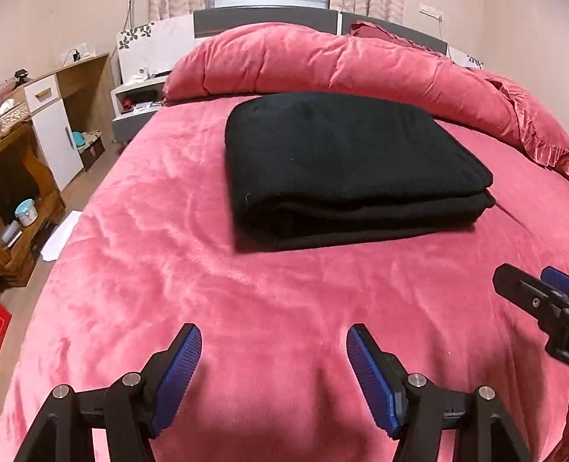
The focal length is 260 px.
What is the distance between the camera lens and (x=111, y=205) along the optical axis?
29.2cm

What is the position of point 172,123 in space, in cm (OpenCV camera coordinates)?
(-23.8, -24.1, 49.8)

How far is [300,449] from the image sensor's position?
0.116m

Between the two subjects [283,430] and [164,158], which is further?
[164,158]

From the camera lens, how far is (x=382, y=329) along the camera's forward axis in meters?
0.182

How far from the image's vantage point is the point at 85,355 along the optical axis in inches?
5.65

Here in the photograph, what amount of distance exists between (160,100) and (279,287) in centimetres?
177.0

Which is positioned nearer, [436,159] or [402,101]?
[436,159]

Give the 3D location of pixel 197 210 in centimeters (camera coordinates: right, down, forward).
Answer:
(-9.2, -2.3, 26.7)

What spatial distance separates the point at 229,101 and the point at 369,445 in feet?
2.226

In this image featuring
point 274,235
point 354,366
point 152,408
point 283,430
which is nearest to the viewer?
point 152,408

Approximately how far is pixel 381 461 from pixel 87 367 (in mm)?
221

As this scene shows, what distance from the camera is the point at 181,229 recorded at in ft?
0.812

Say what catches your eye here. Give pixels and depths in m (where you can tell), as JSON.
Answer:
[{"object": "pink bed", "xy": [237, 300], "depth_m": 0.194}, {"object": "white cabinet", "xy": [53, 129]}, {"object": "black pants", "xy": [347, 168], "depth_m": 0.222}, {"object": "rolled pink duvet", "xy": [343, 61], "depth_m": 0.552}]

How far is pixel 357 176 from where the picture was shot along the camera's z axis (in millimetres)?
216

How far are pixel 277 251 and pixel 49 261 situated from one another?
1139 mm

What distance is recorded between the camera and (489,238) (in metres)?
0.257

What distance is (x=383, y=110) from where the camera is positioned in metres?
0.313
